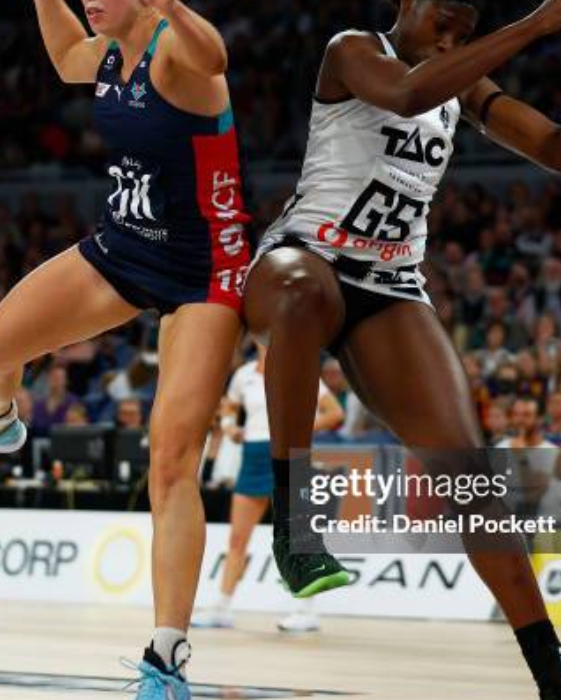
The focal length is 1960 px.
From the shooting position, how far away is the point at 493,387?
15631 millimetres

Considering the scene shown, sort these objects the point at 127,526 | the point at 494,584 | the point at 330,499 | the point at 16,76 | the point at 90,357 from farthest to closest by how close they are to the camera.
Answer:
1. the point at 16,76
2. the point at 90,357
3. the point at 127,526
4. the point at 330,499
5. the point at 494,584

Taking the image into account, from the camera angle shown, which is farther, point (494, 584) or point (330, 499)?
point (330, 499)

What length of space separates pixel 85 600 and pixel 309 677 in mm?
6354

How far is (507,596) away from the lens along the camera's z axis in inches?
226

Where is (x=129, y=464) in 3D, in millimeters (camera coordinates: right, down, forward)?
(-1204, 915, 15669)

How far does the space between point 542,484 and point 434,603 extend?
122 centimetres

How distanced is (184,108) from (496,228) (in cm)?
1320

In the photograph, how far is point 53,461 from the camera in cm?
1614

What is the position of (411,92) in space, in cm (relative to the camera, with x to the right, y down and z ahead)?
(38, -74, 561)

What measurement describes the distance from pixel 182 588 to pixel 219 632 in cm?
656

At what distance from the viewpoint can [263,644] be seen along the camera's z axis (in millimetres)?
11881

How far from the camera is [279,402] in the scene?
19.8ft

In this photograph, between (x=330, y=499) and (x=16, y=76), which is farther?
(x=16, y=76)

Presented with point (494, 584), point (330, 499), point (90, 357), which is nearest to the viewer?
point (494, 584)

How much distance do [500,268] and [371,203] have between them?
42.7 ft

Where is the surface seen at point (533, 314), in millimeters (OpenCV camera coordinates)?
(2297, -320, 17757)

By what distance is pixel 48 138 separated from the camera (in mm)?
24853

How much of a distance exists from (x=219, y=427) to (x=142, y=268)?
9620 millimetres

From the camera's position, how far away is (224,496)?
50.6ft

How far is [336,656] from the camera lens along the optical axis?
36.1 feet

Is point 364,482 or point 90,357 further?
point 90,357

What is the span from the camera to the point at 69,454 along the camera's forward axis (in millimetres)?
15899
